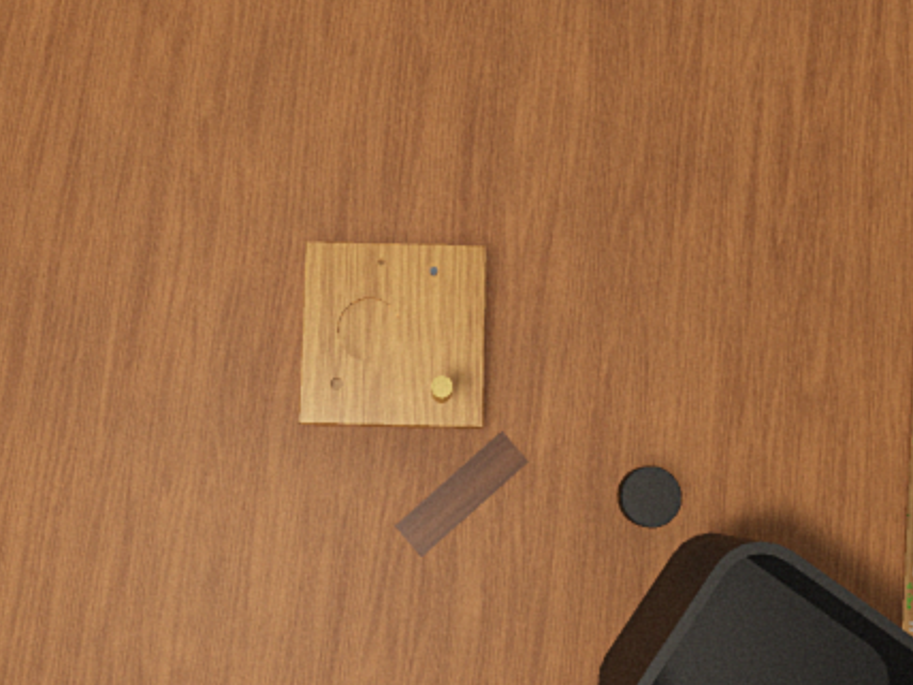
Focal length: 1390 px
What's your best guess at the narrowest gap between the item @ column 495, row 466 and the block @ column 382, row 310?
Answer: 0.9 cm
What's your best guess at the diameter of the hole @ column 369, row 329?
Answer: 4.0 cm
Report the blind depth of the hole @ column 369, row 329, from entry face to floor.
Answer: 0.5 cm
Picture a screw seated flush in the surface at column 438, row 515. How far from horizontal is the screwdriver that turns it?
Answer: 90°
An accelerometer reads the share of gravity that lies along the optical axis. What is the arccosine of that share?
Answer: 6°
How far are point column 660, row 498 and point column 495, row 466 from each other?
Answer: 10.3 cm
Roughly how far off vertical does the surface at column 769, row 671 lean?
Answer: 90°
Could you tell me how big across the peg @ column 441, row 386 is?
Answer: 1.2 cm
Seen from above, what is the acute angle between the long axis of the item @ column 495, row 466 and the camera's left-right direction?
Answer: 41°
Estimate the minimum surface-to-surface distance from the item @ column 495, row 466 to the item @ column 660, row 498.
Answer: 5.8 cm
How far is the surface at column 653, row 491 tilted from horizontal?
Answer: 0°
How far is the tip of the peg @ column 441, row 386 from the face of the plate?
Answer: 6.0 cm
